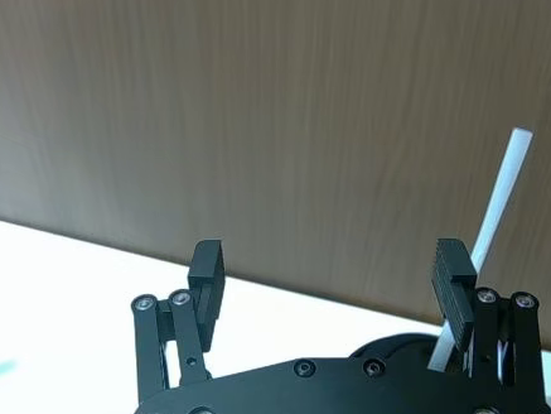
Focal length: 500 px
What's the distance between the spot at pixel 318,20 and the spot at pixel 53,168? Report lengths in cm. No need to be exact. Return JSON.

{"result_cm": 28}

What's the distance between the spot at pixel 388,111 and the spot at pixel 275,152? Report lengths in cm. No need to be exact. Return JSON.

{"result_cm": 9}

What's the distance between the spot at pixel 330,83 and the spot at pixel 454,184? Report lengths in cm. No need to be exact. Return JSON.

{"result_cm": 11}

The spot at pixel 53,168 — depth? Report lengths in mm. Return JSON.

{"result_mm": 450}

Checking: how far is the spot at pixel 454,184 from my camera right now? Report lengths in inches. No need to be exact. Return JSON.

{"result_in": 13}

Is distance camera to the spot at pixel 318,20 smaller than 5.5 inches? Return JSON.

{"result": false}

